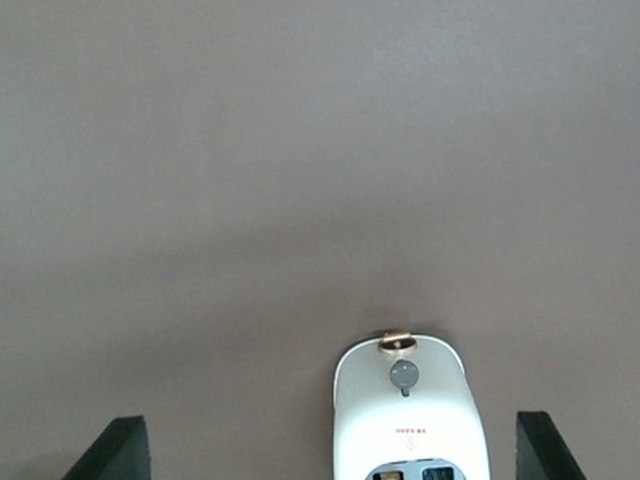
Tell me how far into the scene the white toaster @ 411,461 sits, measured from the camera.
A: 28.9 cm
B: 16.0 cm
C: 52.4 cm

C: 52.4 cm

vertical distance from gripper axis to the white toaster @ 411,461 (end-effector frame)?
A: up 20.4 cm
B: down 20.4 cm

B: down 20.4 cm

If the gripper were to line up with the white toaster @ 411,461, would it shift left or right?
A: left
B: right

B: right

